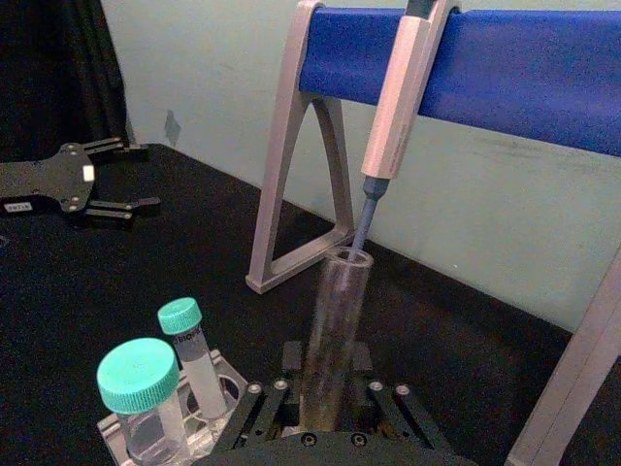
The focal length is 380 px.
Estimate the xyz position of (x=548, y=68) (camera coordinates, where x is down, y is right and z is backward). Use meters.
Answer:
(-0.092, 0.134, -0.210)

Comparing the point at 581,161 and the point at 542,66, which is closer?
the point at 542,66

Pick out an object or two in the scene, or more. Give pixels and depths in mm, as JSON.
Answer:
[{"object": "small capped tube", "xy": [198, 352], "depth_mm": 208}]

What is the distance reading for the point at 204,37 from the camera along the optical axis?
1.972 ft

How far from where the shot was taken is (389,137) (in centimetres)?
25.4

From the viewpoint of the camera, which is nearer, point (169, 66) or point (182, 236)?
point (182, 236)

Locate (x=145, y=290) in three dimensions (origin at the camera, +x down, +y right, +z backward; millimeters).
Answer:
(61, -174, -406)

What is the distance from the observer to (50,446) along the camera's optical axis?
0.261 meters

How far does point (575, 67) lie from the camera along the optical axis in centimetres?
20.2

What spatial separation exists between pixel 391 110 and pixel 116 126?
2.769 feet

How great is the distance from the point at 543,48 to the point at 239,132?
0.491 meters

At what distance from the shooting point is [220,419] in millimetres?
222

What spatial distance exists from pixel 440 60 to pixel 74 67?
0.852m

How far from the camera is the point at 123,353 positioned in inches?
6.88

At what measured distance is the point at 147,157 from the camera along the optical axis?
1.260ft

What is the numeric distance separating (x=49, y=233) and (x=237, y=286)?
0.933 ft

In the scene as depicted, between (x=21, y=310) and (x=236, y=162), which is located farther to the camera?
(x=236, y=162)

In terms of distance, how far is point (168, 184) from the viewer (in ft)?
2.128
